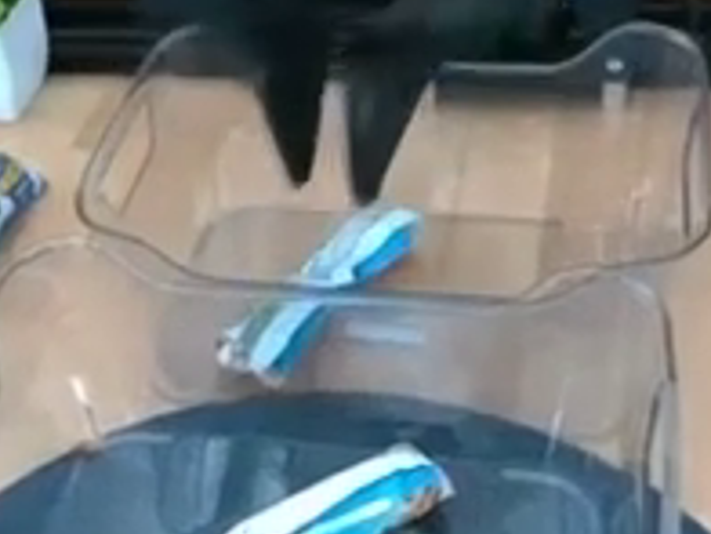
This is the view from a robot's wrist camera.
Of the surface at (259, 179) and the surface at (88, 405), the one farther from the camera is the surface at (259, 179).
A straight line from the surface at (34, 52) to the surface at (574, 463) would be 45cm long.
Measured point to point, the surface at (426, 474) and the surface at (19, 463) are 19cm apart.
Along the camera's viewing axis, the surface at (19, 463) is 52cm out.
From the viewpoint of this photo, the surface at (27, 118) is 75cm away.
